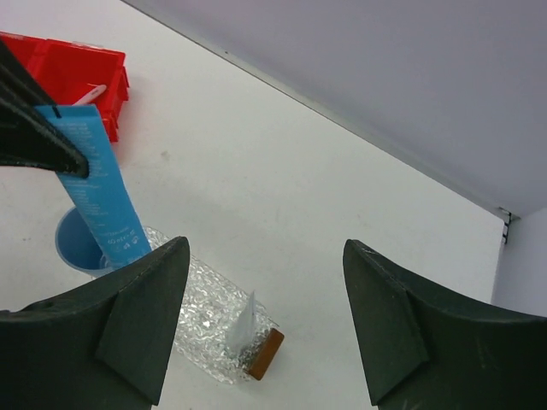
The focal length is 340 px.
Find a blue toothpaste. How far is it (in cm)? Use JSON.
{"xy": [99, 196], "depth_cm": 19.7}
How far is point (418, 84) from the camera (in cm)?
58.1
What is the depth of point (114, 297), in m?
0.08
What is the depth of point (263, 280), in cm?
51.6
